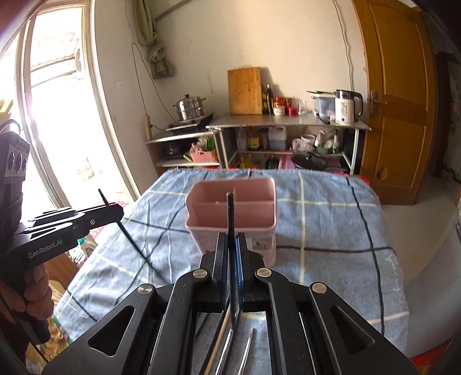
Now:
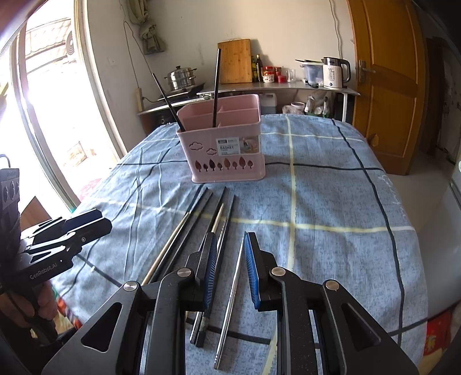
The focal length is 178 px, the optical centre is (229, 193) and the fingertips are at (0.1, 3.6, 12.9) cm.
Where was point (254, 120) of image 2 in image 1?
[269, 223]
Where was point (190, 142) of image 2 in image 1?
[201, 235]
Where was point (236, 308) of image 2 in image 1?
out of view
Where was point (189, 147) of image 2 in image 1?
[200, 239]
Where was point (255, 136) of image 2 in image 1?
[269, 238]
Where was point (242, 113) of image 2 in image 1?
[257, 208]
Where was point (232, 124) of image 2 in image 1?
[246, 226]
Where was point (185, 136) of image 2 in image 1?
[195, 231]
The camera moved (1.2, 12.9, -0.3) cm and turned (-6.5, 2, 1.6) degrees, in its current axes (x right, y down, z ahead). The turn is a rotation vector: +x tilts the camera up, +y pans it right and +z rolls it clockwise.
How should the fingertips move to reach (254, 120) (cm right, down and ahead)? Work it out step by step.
In image 1: (269, 223)
Lens distortion: small
Without the rotation = (269, 223) rotated by (6.5, -2, -1.6) degrees = (263, 201)
Disparity in y = 201 - 120 = 81 px
Pixels from centre = 201 - 193 = 8 px
Depth = (focal length * move down - pixels from centre * move ahead) / disparity = (178 * 12.9 - 8 * (-0.3)) / 81 = (2296.2 - (-2.4)) / 81 = 2298.6 / 81 = 28.4 cm
Right of the camera: about 4.2 cm
Down from the camera: about -12.5 cm
Offset = (right, down, depth) - fingertips = (4.2, -12.5, 28.4) - (0.1, 3.6, 12.9) = (4.1, -16.1, 15.5) cm
Would the fingertips close on that exact spot? no
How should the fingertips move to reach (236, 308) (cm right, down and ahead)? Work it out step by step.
In image 1: out of view, so can't triangulate
Depth by eye: about 16.5 cm
Right of the camera: about 0.8 cm
Down from the camera: about 12.5 cm
Offset = (right, down, depth) - fingertips = (0.8, 12.5, 16.5) - (0.1, 3.6, 12.9) = (0.7, 8.9, 3.6) cm
Would the fingertips close on that exact spot? no
